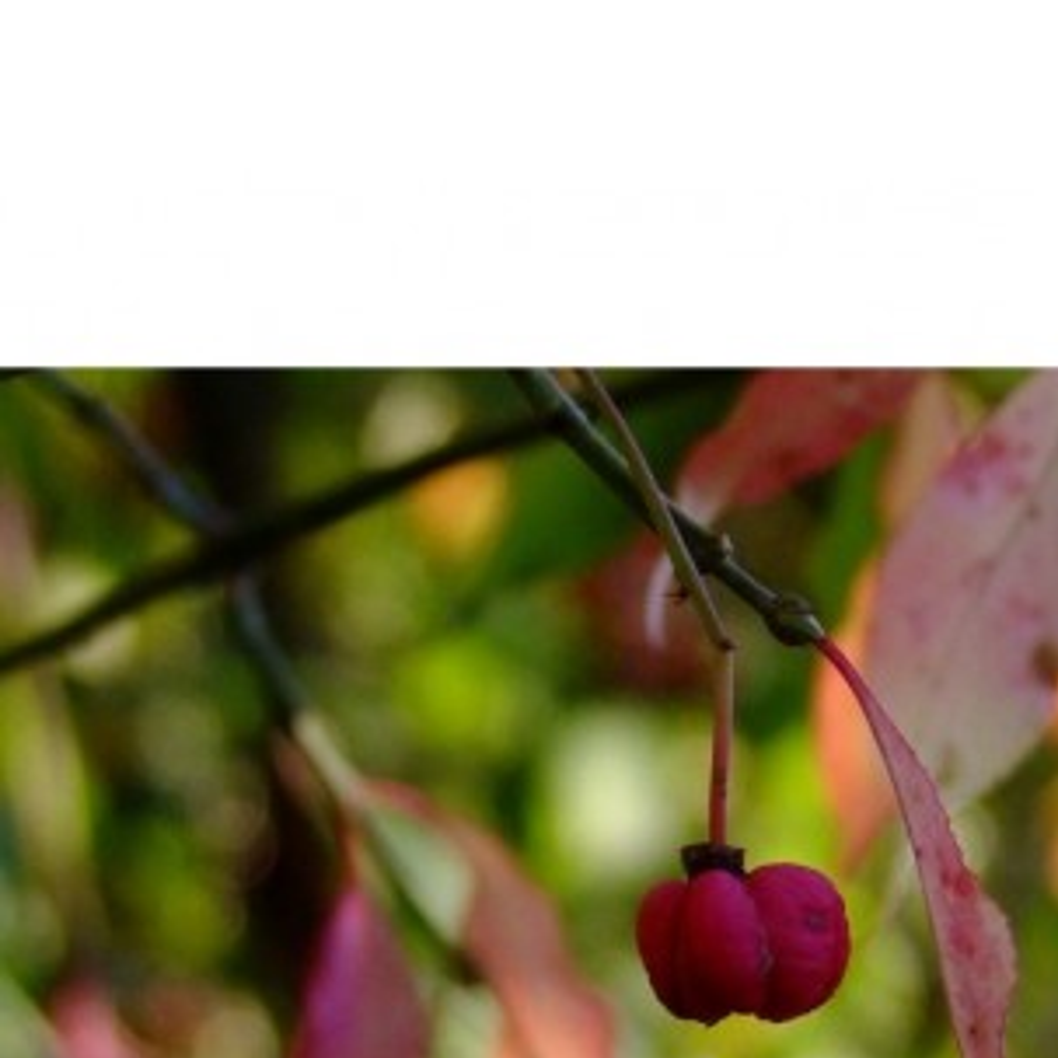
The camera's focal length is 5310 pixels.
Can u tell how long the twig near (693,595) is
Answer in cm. 2.9
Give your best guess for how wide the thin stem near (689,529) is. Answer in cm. 0.2
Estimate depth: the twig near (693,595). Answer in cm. 30.6
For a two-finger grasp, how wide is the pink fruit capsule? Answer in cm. 1.3
